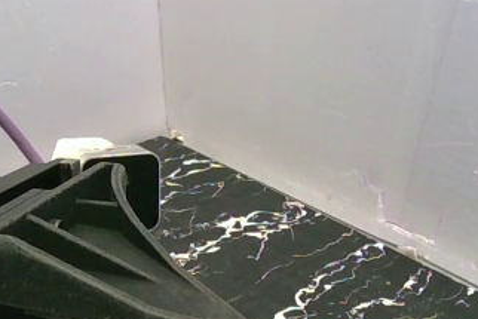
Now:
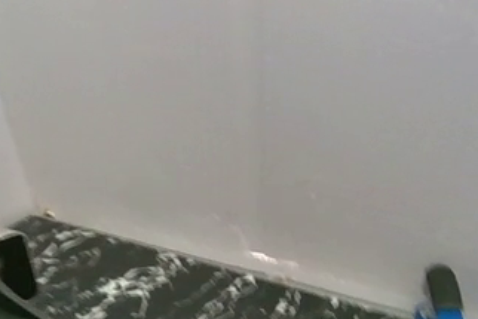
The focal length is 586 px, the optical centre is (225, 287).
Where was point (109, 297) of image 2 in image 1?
[226, 234]
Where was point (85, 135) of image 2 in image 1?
[236, 61]
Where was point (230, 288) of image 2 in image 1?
[357, 253]
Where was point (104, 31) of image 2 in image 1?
out of view
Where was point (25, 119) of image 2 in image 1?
[178, 35]
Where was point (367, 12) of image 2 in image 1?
out of view
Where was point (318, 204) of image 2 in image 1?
out of view
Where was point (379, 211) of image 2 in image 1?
out of view
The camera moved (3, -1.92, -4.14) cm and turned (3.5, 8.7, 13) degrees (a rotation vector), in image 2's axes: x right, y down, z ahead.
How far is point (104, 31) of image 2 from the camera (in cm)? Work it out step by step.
In image 1: out of view, so can't triangulate
Depth by eye ≈ 66.1 cm
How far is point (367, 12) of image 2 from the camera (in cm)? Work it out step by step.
In image 1: out of view, so can't triangulate
Depth by eye ≈ 50.1 cm
